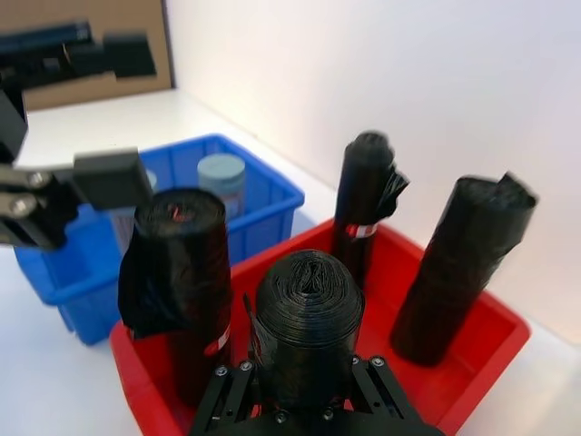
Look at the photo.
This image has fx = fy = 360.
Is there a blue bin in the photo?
Yes, on the left.
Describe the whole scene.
A red bin with rolls of black plastic stands on a white surface in front of a pale wall, and a blue bin with a few jar-like containers sits behind it to the left. One black roll is close to the camera at the gripper in the bottom middle, and another dark gripper reaches in from the left edge.
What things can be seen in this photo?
There are several black plastic rolls, a red bin, a blue bin holding jar-like containers, and parts of robot grippers on or above a white surface.
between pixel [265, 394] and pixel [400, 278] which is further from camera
pixel [400, 278]
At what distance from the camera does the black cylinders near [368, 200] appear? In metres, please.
0.274 m
